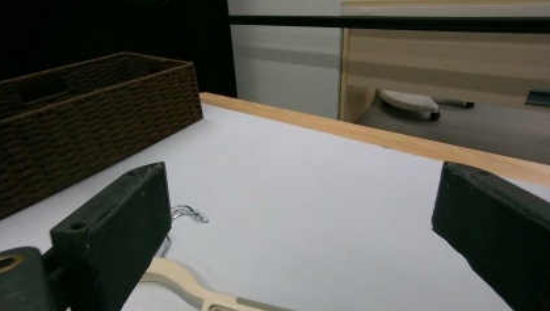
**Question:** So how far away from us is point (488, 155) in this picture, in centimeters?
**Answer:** 45.5

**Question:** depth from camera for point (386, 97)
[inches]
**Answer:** 74.9

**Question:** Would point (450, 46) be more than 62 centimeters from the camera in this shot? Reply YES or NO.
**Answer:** YES

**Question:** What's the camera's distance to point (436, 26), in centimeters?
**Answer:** 93.3

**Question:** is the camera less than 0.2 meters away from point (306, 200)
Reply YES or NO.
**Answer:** NO

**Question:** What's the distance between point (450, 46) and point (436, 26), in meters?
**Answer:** 0.350

